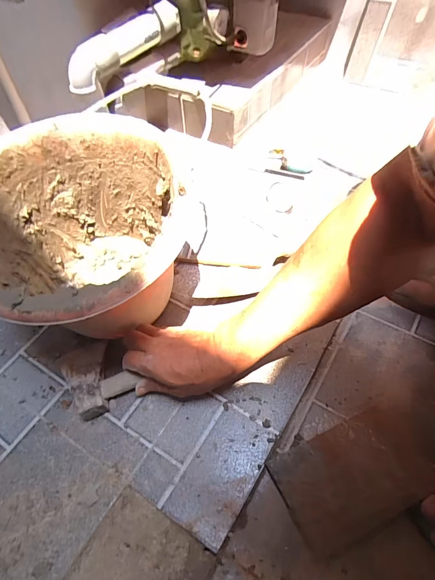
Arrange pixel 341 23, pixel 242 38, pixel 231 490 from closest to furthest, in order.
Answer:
pixel 231 490, pixel 242 38, pixel 341 23

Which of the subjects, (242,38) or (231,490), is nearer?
(231,490)

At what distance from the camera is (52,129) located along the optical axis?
442mm

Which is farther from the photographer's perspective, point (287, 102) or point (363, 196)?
point (287, 102)

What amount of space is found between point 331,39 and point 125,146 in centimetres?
84.3

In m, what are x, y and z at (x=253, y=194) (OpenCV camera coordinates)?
(0.075, -0.198, 0.733)

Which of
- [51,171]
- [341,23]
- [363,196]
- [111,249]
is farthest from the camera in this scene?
[341,23]

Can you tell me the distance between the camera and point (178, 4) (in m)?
0.681

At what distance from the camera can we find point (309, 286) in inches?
13.09

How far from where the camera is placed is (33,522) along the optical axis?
0.330 m

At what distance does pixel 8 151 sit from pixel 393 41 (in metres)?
0.931

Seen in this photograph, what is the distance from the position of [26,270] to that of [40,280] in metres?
0.028

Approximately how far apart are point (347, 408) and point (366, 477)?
0.344 ft

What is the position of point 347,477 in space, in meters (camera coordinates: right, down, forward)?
(0.177, 0.258, 0.416)

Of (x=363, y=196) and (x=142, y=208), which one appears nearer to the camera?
(x=363, y=196)

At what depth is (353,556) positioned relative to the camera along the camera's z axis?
1.205ft

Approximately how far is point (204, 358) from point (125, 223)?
290 millimetres

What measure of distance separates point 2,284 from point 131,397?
211mm

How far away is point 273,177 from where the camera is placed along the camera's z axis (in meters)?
0.710

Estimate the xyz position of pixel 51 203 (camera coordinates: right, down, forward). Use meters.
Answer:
(-0.245, -0.122, 0.484)

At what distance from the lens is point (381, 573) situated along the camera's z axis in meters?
0.360

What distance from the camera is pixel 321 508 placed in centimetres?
39.0

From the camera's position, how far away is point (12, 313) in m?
0.294
